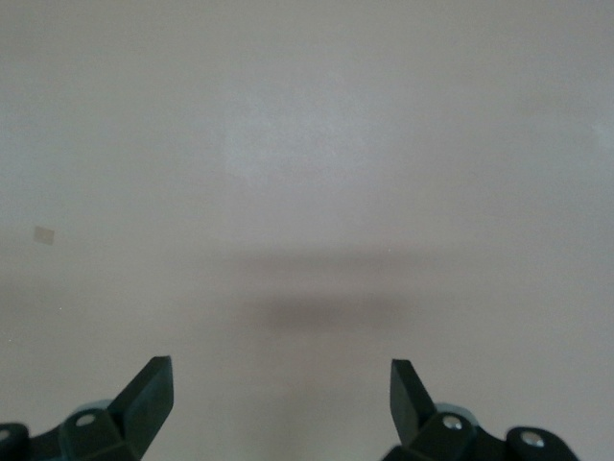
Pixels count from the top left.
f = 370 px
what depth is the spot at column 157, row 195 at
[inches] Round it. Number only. 22
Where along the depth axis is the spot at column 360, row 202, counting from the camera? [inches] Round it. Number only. 22
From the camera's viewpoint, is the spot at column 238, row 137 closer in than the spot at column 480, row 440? no
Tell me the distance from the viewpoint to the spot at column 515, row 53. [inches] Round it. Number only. 21
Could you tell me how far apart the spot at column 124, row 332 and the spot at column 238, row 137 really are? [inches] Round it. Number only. 14
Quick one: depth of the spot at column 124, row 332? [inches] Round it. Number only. 23
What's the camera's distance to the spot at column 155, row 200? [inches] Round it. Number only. 22
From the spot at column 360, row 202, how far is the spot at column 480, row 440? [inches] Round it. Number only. 18
